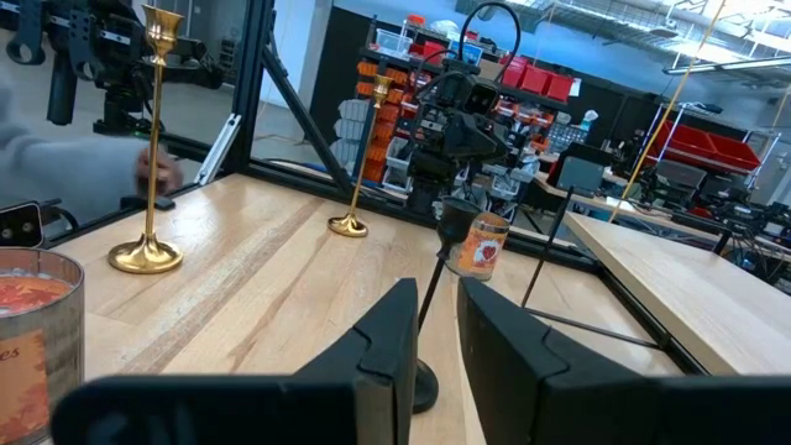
Which way, right or left, would I slide the gripper in a photo edit to move it away from the gold stem at (157, 67)?
Right.
A hand reaching in from which edge of the photo is more likely to knock the gold stem at (157, 67), left or right?
Left.
